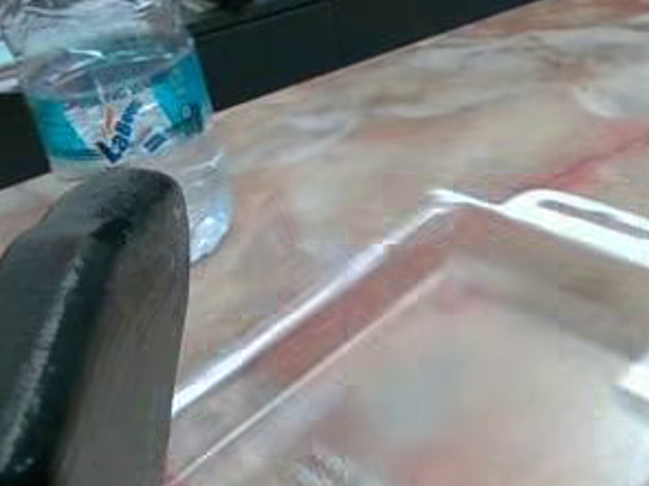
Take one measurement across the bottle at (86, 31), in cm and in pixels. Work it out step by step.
Physical size: about 4.6 cm
Endpoints: (12, 50), (176, 10)
Size in pixels = sqrt((176 - 12)^2 + (50 - 10)^2) = 169 px
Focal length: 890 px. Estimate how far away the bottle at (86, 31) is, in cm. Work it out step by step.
Distance from the camera = focal length * physical size / size in pixels = 890 * 4.6 / 169 = 24.2 cm
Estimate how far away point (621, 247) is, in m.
0.249
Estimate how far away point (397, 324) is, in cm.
23.7
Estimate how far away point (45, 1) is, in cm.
23.1
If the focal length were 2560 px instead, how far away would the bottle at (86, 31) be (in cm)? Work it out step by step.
Distance from the camera = focal length * physical size / size in pixels = 2560 * 4.6 / 169 = 69.7 cm
